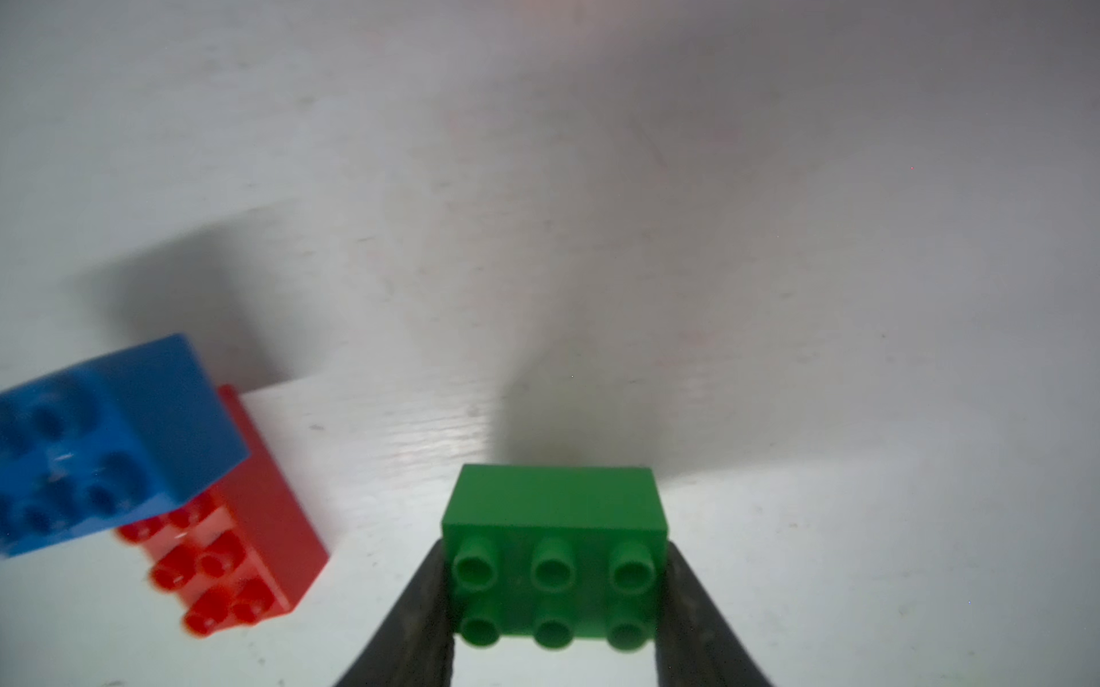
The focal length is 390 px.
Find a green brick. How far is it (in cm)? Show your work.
Pixel: (556, 537)
Endpoints: (446, 555), (665, 559)
Apparent size = sqrt((665 - 446)^2 + (559 - 555)^2) = 219 px
Real size: about 4.3 cm
Distance from the camera = focal length * real size / apparent size = 390 * 4.3 / 219 = 7.7 cm
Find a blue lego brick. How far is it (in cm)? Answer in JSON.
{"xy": [120, 435], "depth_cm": 7.4}
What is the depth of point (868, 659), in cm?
13.3
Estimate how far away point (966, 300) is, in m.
0.096
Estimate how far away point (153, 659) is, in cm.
14.5
